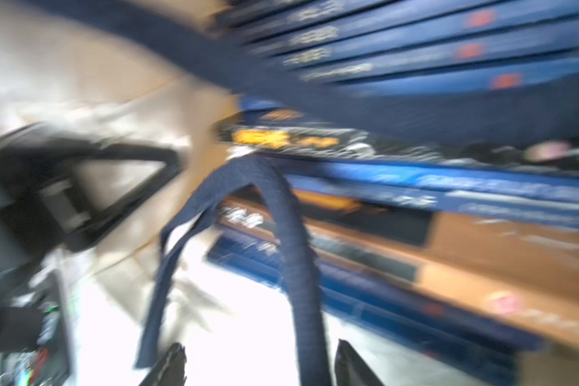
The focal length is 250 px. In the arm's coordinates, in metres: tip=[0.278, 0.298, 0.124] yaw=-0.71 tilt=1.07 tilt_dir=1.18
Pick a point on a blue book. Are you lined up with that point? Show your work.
Blue book: at (550, 37)
Going straight down, the gripper lands at: (336, 361)
Gap right in the image ≈ 0.125 m
Gap up in the image ≈ 0.103 m
Image right, in the arm's axes = (cos(yaw), sin(yaw)) = (cos(-0.71), sin(-0.71)) = (0.758, -0.652)
Image up, in the arm's axes = (-sin(yaw), cos(yaw)) = (0.652, 0.758)
Move = gap right × image right + gap up × image up = 0.125 × (0.758, -0.652) + 0.103 × (0.652, 0.758) = (0.162, -0.003) m
Goal = tip + move = (0.278, 0.298) + (0.162, -0.003) = (0.440, 0.295) m
Length of the move = √(0.162² + (-0.003)²) = 0.162 m
Lined up (within 0.02 m)? 0.162 ≥ 0.02, so no
